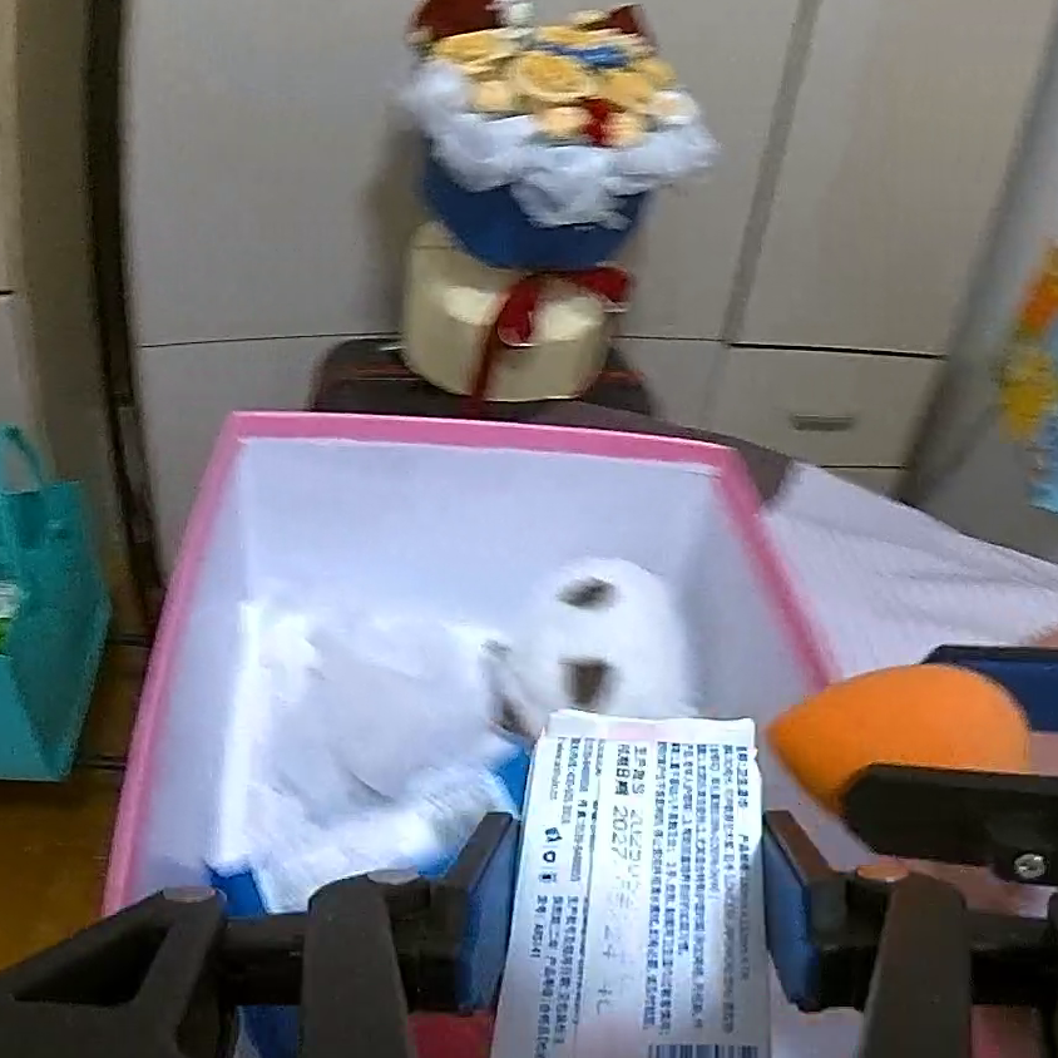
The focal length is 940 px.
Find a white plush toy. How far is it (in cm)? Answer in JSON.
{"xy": [601, 642], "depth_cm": 35.2}
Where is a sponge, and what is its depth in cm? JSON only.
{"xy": [934, 716], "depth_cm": 17.1}
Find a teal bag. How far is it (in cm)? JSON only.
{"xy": [1, 716], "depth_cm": 76.1}
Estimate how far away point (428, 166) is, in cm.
72.7
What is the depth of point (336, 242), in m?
0.91
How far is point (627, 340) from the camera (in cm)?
110.6
